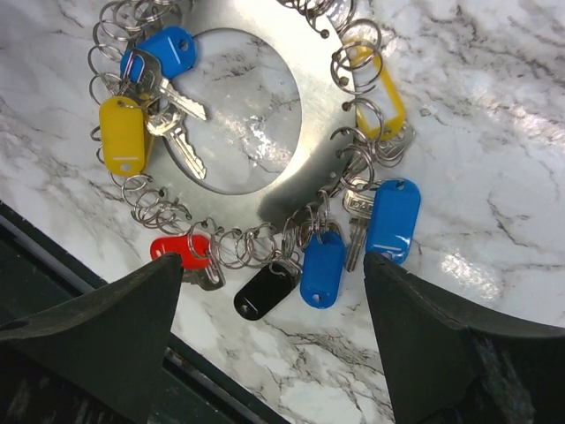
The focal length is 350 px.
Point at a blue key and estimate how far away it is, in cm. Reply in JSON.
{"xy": [397, 198], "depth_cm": 16.8}
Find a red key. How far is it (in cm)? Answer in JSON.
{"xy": [165, 245], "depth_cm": 22.6}
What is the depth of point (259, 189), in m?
0.20
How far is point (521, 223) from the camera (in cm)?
15.9
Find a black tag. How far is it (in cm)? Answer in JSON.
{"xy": [274, 283], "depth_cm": 20.5}
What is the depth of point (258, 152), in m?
0.19
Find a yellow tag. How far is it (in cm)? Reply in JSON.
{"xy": [126, 146], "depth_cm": 19.8}
